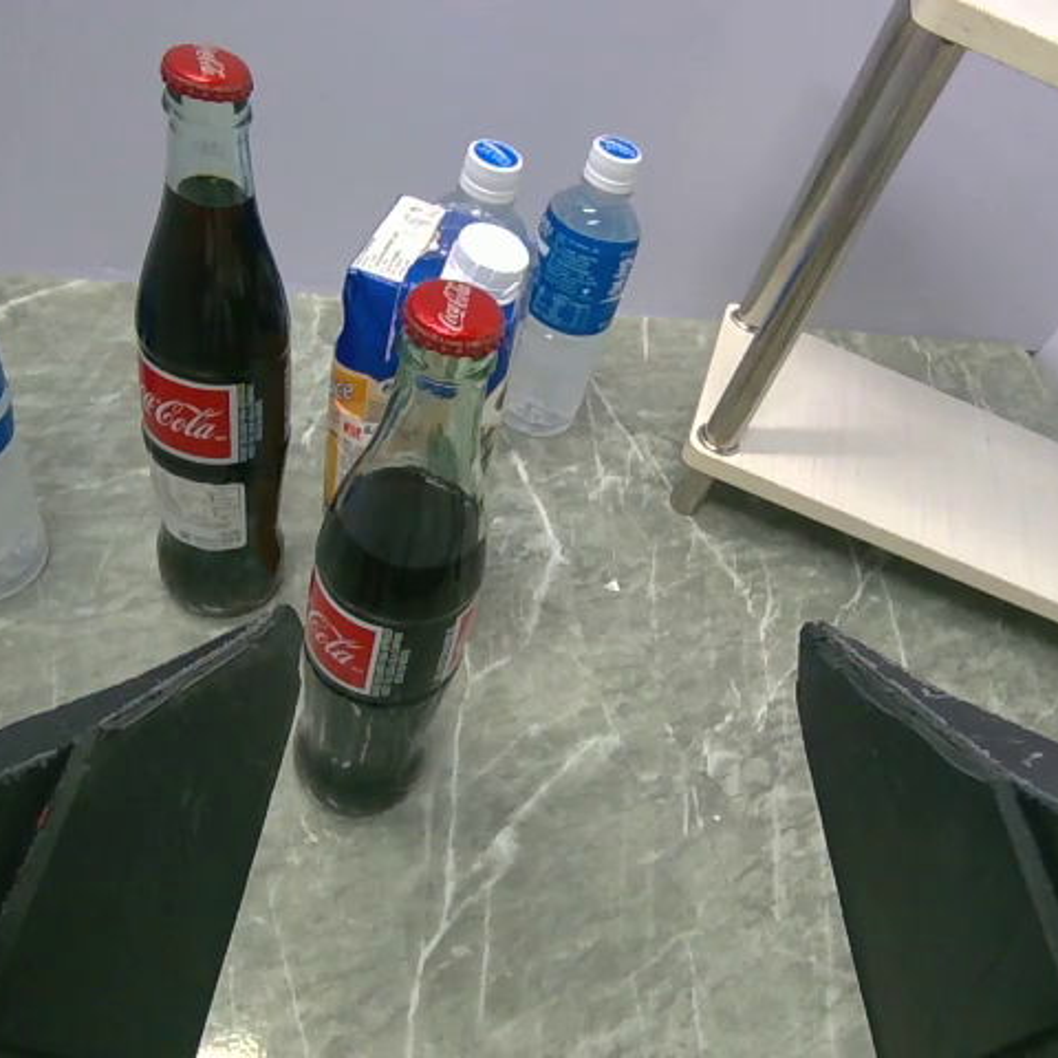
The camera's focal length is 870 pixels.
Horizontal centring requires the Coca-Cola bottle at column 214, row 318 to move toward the right.
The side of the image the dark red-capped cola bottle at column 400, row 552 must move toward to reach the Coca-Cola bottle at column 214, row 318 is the left.
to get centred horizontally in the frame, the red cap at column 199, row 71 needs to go right.
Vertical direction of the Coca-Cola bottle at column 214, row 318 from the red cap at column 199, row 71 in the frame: down
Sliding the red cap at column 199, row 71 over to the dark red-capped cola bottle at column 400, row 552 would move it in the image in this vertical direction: down.
